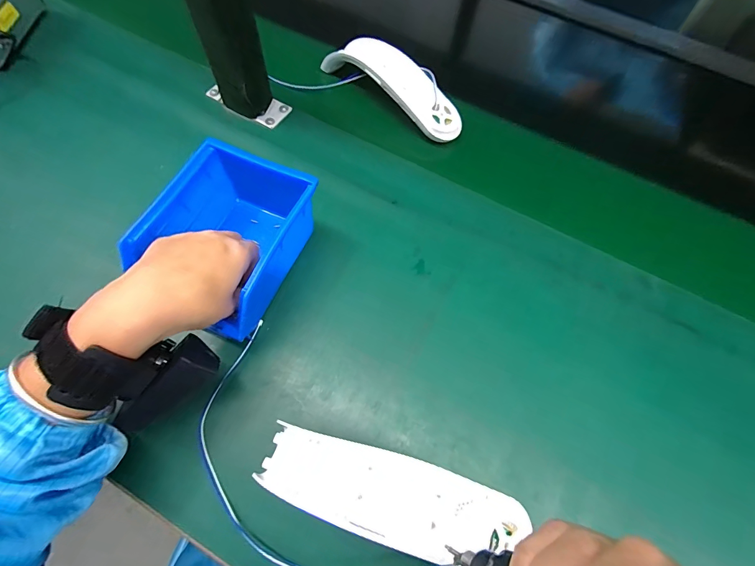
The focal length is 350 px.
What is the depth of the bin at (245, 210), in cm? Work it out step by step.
Edge pixels: (306, 173), (208, 330)
Real size ≈ 16.0 cm
Apparent size = sqrt((306 - 208)^2 + (330 - 173)^2) = 185 px
Depth = focal length * real size / apparent size = 350 * 16.0 / 185 = 30.3 cm
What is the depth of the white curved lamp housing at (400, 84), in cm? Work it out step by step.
Edge pixels: (330, 53), (460, 135)
Real size ≈ 18.5 cm
Apparent size = sqrt((460 - 330)^2 + (135 - 53)^2) = 154 px
Depth = focal length * real size / apparent size = 350 * 18.5 / 154 = 42.0 cm
